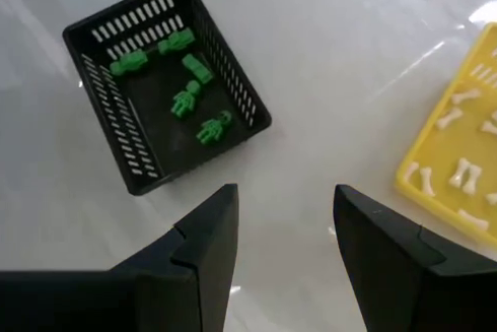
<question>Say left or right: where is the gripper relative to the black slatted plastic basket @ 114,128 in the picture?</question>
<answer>right</answer>
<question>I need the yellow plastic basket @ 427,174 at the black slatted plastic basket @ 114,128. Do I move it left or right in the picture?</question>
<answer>left</answer>
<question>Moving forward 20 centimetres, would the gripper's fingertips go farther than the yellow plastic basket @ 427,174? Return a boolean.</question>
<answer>true</answer>
